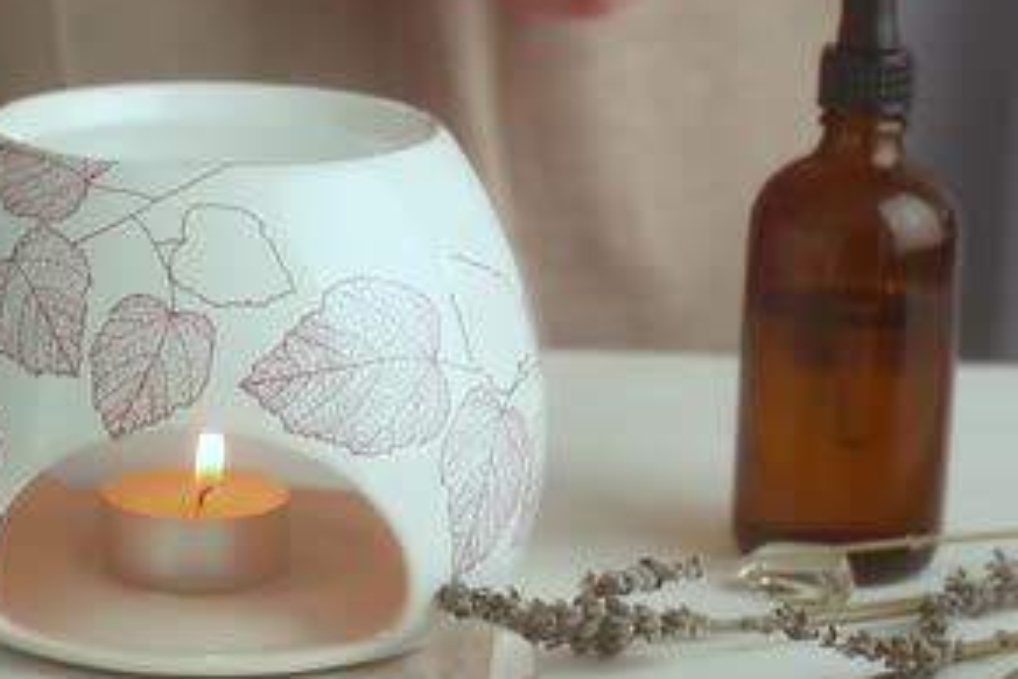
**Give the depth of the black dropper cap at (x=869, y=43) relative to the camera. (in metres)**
0.907 metres

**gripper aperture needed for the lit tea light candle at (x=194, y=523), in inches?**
1.5 inches

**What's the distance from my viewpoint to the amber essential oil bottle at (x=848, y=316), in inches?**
36.6 inches

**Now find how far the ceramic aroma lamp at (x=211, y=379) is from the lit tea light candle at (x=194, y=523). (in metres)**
0.063 metres

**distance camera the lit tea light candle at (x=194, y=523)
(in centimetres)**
89.5 centimetres

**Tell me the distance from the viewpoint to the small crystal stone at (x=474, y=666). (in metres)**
0.854 metres

